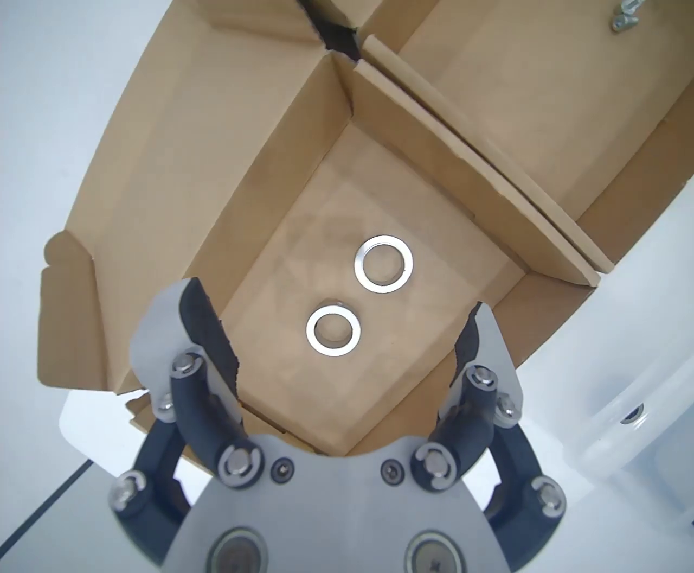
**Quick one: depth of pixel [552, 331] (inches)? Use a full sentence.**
Along the camera's viewing axis, pixel [552, 331] is 6.9 inches out.

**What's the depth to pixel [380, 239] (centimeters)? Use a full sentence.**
The z-distance from the camera to pixel [380, 239] is 21.6 centimeters.

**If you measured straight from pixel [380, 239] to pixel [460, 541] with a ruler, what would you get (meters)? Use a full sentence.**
Measured point to point, pixel [380, 239] and pixel [460, 541] are 0.192 meters apart.

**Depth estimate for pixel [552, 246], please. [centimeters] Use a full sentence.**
Pixel [552, 246] sits 16.0 centimeters from the camera.

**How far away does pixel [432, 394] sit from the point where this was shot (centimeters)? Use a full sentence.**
The depth of pixel [432, 394] is 23.8 centimeters.

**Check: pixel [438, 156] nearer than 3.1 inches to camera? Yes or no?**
no

